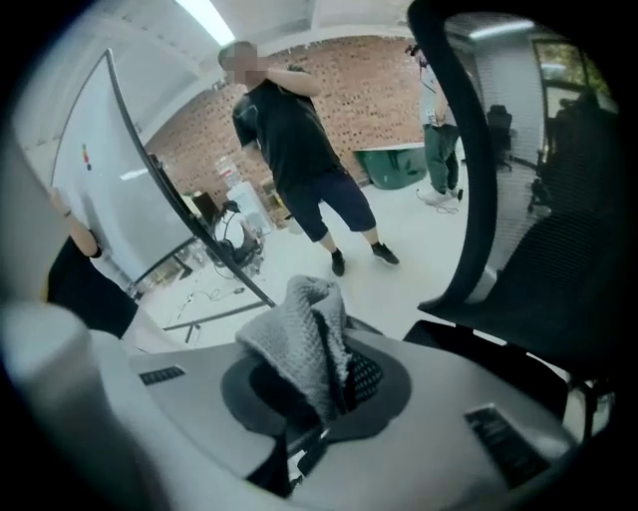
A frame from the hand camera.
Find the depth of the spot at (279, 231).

About 2.32 m.

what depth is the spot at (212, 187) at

About 2.04 m from the camera.

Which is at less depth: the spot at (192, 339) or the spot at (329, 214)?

The spot at (192, 339) is nearer.

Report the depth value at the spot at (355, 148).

2.05 m.

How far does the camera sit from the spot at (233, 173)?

I'd estimate 1.84 m.

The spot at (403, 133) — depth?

1.94 m from the camera.

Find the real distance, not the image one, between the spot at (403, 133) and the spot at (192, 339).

Looks like 4.13 m.

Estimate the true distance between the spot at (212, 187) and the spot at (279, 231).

They're about 1.37 m apart.

